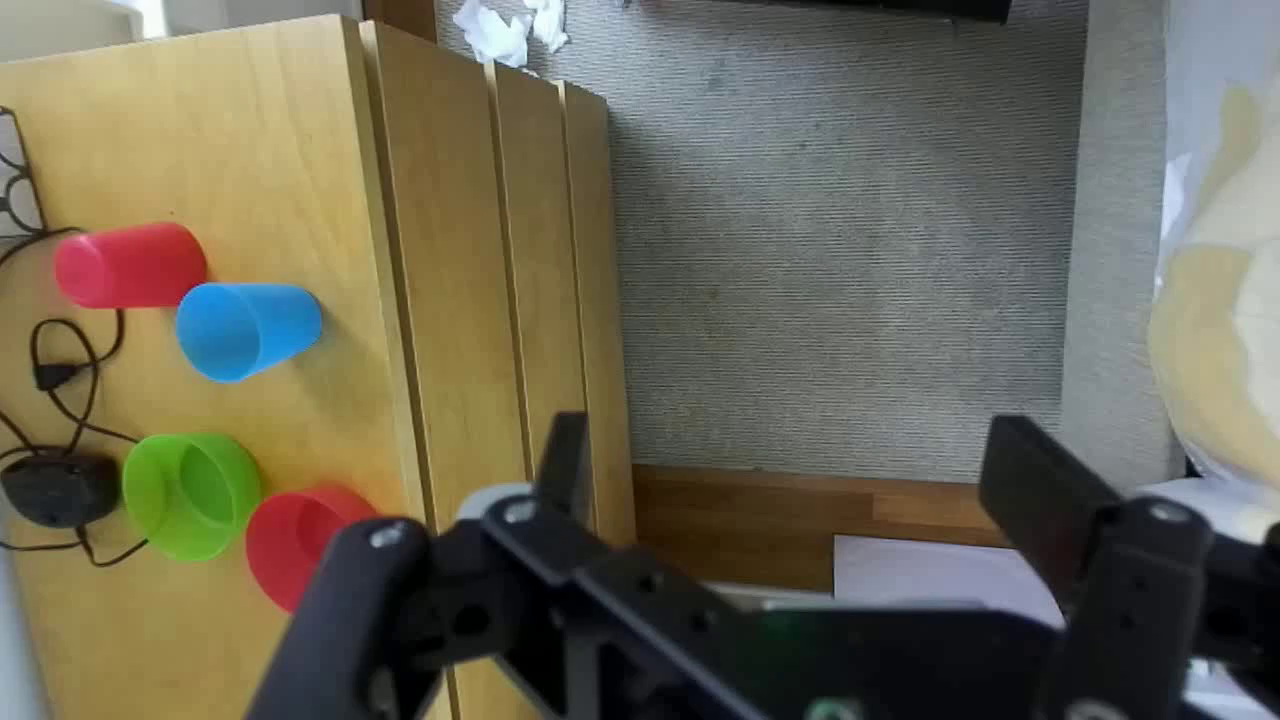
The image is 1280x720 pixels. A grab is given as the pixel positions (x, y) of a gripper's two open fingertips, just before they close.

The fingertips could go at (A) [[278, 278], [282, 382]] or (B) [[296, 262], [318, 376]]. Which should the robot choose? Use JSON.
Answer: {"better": "A", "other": "slips"}

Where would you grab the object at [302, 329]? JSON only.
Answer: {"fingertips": [[241, 270], [274, 378]]}

